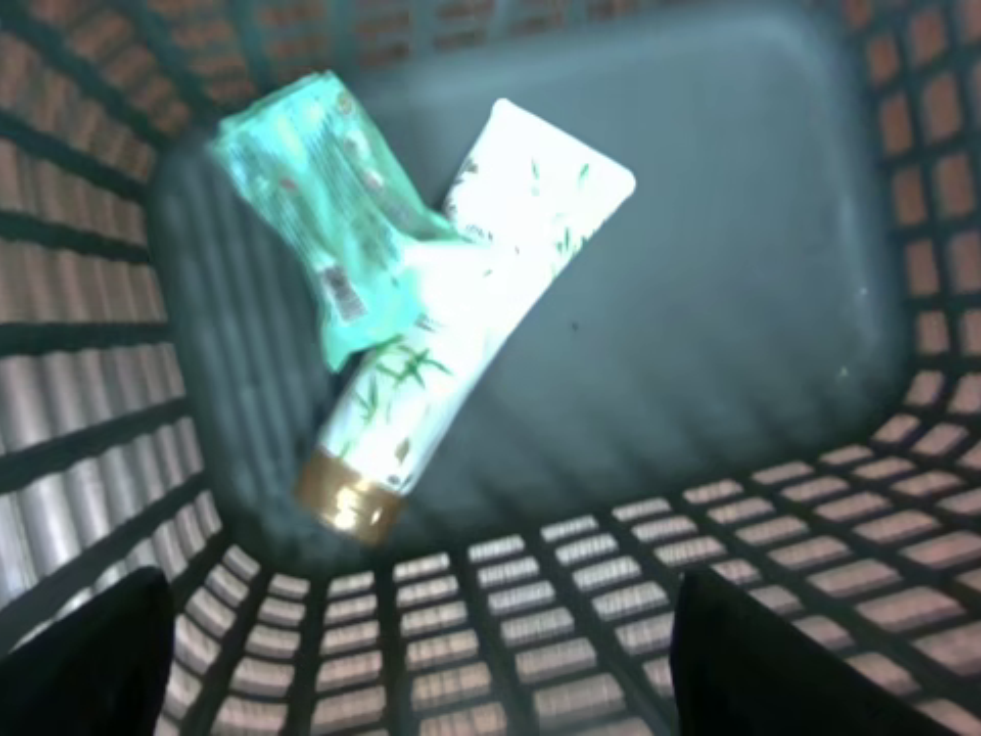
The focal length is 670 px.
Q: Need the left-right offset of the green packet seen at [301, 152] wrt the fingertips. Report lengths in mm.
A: left by 49 mm
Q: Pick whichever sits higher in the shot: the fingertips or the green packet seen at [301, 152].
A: the green packet seen at [301, 152]
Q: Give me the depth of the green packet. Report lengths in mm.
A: 294 mm
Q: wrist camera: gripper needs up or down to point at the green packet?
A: up
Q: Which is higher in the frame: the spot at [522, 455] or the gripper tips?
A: the spot at [522, 455]
